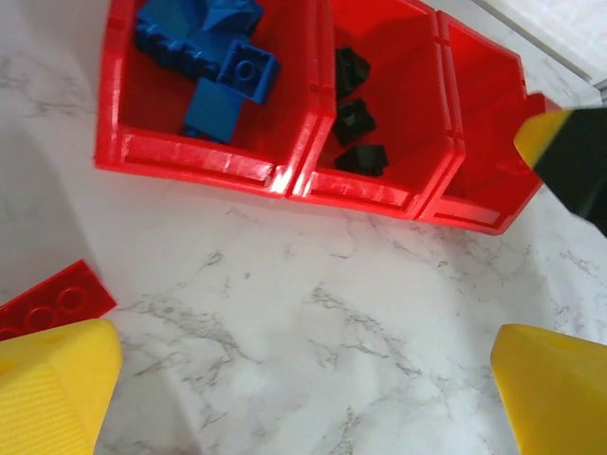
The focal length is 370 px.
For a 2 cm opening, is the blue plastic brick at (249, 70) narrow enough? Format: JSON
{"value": false}
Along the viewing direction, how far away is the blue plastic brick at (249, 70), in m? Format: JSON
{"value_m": 0.251}
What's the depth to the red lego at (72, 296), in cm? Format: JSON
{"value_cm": 19.5}
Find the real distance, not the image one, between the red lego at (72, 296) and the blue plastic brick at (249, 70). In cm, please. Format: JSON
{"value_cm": 17.6}
